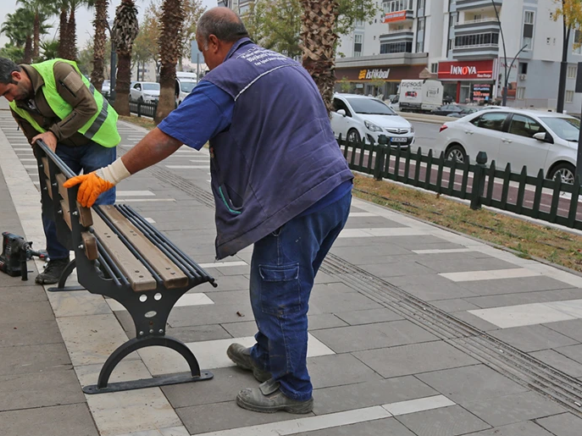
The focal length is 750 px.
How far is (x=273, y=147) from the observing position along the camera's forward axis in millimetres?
3218

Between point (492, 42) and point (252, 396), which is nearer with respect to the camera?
point (252, 396)

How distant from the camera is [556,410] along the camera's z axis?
373 centimetres

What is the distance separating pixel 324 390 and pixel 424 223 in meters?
5.12

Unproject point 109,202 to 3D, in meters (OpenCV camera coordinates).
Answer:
(-1.26, -0.11, 5.15)

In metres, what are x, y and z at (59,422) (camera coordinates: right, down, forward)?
(-1.00, 0.88, 3.17)

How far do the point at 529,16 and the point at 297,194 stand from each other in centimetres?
6079

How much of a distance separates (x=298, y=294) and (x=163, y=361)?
106 centimetres

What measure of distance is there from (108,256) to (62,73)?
158cm

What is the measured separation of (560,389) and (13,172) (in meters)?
8.85

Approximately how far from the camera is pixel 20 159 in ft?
41.2

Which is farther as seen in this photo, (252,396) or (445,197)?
(445,197)

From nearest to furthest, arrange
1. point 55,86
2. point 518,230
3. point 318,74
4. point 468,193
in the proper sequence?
1. point 55,86
2. point 518,230
3. point 468,193
4. point 318,74

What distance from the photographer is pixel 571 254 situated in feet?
24.8

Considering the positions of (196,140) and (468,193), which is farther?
(468,193)

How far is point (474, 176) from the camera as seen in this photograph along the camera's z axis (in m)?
10.0

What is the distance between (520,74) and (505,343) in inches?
2298

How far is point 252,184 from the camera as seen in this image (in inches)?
129

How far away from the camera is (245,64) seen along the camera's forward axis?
3.20 meters

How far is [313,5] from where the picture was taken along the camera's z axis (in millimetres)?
13060

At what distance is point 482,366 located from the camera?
13.9 ft

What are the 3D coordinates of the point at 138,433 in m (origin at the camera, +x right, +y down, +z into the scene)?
(-0.65, 0.92, 3.15)

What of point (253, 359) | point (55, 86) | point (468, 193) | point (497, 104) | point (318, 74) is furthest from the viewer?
point (497, 104)
